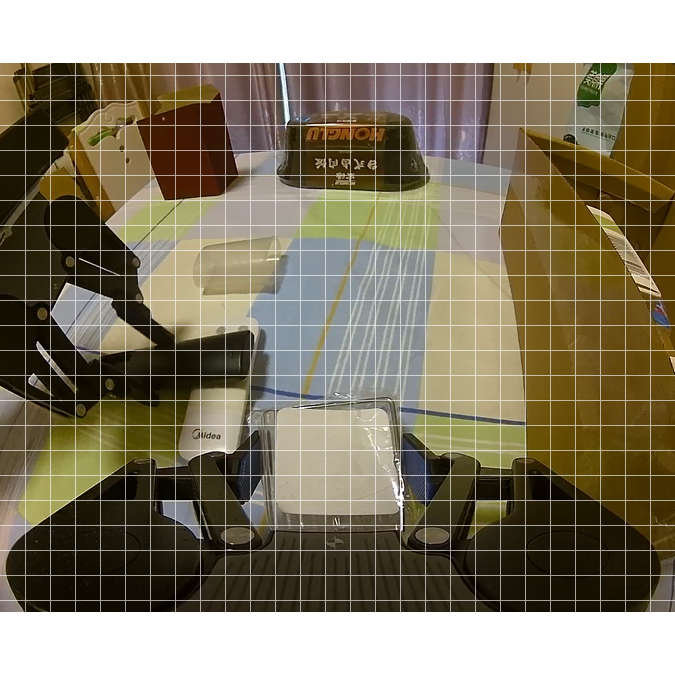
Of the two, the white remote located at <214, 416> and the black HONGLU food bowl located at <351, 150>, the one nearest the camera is the white remote.
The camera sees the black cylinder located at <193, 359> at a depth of 20.4 centimeters.
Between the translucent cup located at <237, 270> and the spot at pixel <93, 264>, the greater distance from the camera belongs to the translucent cup located at <237, 270>.
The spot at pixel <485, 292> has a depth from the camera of 26.7 centimeters.
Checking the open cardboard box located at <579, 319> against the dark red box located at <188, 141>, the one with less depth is the open cardboard box.
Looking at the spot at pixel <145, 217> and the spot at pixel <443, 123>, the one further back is the spot at pixel <443, 123>.
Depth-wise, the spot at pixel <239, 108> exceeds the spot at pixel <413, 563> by 111.3 centimeters.
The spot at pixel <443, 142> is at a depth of 113.5 centimeters.
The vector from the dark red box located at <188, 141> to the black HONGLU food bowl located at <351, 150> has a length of 21.4 centimeters.
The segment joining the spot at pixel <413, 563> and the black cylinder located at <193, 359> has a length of 19.3 centimeters.
